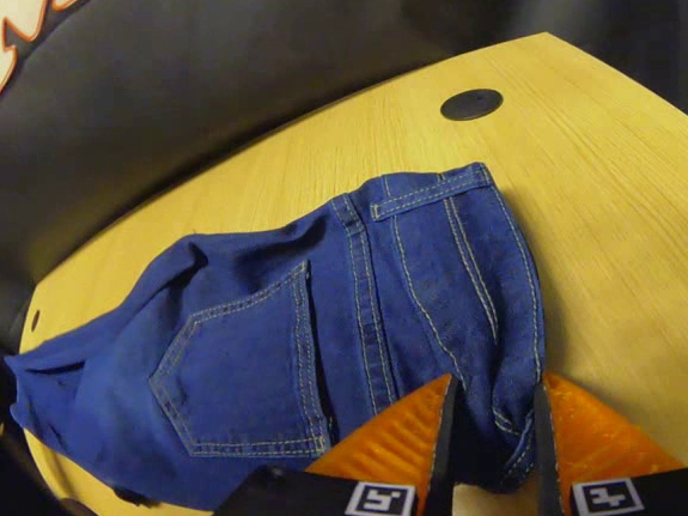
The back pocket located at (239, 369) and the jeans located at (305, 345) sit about 42mm from each other.
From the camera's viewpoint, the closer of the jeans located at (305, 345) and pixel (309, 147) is the jeans located at (305, 345).
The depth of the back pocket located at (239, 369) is 187mm.
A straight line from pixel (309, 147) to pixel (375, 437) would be 305mm long.
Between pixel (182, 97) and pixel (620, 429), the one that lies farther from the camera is pixel (182, 97).
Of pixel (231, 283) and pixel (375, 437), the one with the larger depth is pixel (231, 283).
